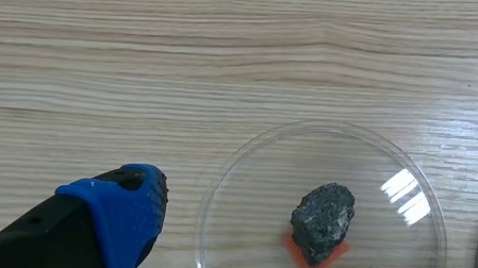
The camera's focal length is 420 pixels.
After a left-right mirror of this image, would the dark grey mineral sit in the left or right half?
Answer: left
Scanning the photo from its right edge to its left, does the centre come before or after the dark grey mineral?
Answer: after
